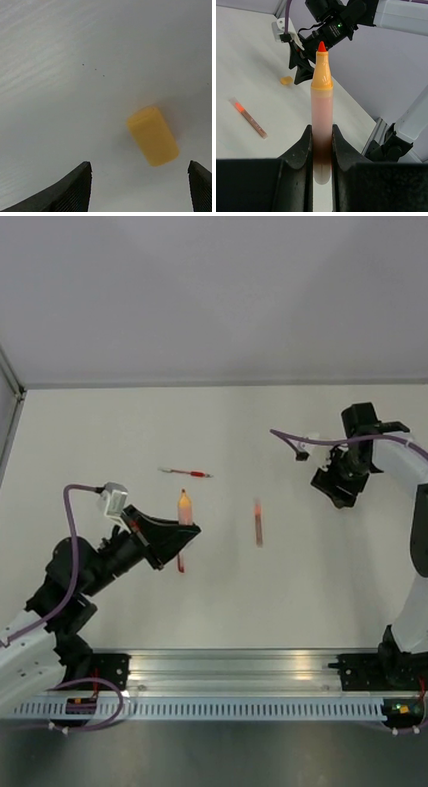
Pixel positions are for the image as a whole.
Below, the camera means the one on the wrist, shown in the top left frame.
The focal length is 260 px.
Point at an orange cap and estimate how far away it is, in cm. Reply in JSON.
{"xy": [152, 134], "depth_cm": 17.3}
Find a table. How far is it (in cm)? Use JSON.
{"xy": [31, 54], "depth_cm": 15.2}
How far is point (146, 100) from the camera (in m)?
0.175
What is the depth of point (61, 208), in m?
0.094
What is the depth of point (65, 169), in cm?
19.8
